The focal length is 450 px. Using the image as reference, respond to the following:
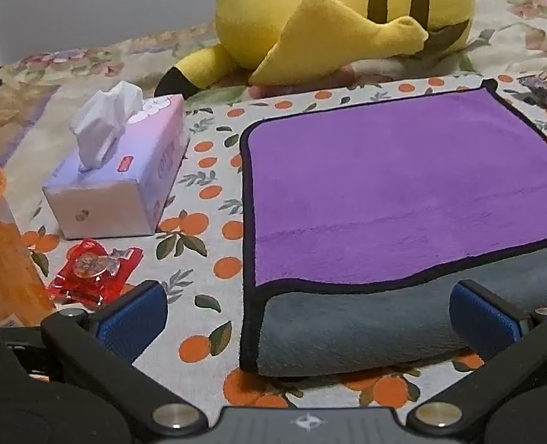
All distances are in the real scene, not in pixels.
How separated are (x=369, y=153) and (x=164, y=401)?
35.9 cm

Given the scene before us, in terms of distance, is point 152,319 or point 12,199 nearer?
point 152,319

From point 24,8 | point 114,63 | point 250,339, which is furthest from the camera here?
point 24,8

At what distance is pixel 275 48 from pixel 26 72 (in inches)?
22.32

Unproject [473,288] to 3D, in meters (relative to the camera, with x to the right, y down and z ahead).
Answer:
(0.061, 0.022, 0.126)

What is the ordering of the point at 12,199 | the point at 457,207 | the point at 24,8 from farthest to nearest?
the point at 24,8, the point at 12,199, the point at 457,207

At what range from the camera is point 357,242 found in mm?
310

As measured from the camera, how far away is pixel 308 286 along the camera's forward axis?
263 mm

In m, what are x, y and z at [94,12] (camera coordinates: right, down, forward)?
(-0.715, -0.792, 1.498)

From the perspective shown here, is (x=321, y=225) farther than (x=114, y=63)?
No

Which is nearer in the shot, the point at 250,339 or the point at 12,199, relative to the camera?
the point at 250,339

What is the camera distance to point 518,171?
0.340 meters

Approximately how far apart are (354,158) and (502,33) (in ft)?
1.641

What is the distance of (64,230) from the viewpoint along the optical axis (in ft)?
1.179

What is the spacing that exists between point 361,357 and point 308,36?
0.394m

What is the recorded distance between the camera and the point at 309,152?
0.412 m

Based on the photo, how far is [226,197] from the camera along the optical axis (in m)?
0.381

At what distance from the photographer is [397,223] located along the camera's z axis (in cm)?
31.9

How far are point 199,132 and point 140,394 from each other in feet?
1.449

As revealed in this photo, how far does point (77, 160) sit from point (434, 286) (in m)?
0.294

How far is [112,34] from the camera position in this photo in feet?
5.125

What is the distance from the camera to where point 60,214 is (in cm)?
34.9

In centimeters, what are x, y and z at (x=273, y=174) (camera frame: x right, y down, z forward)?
(0.0, -4.2, 39.3)
